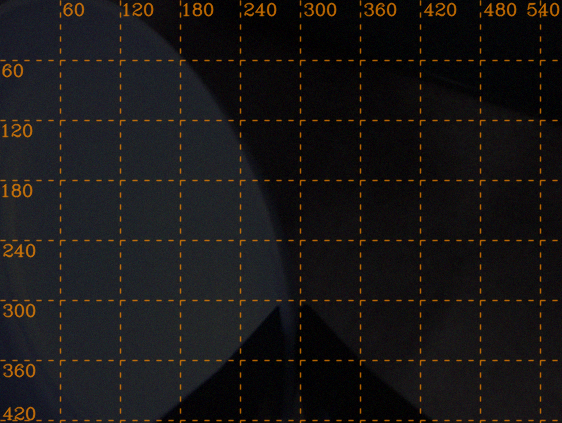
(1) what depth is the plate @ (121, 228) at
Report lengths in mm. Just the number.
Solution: 167
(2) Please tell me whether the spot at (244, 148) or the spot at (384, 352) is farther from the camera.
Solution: spot at (384, 352)
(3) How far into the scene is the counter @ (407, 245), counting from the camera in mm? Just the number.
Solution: 163
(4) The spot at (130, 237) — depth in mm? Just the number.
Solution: 165
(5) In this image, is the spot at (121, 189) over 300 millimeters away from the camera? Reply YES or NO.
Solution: NO.
